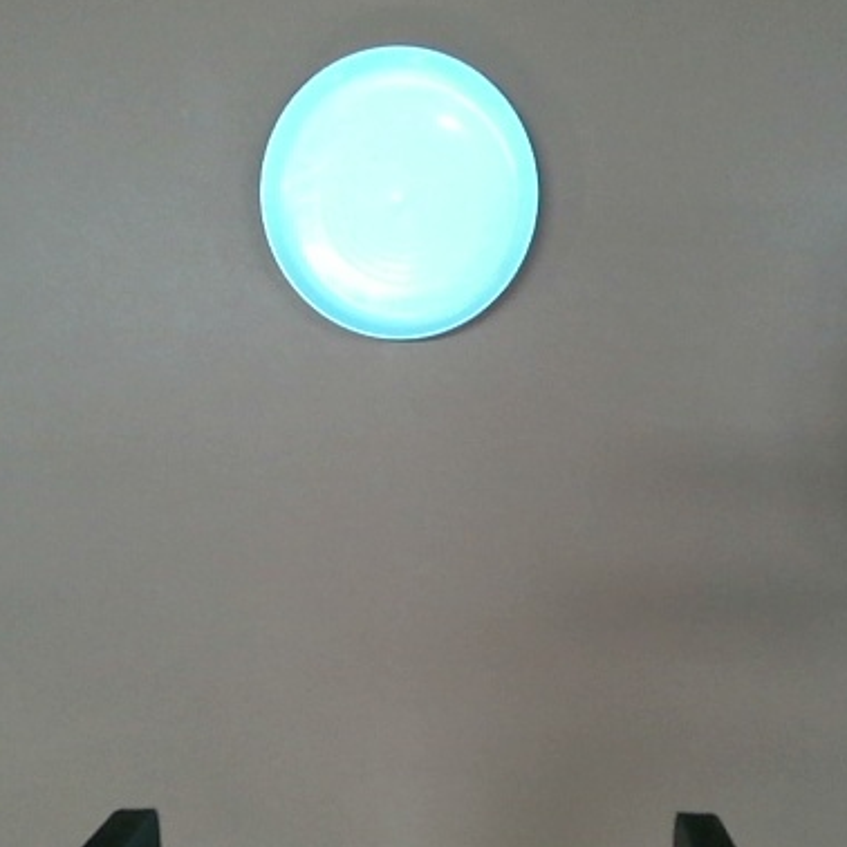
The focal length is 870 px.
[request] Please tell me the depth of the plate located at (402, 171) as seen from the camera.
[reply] Estimated at 58.2 cm.
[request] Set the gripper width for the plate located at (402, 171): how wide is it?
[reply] Maybe 18.5 cm.
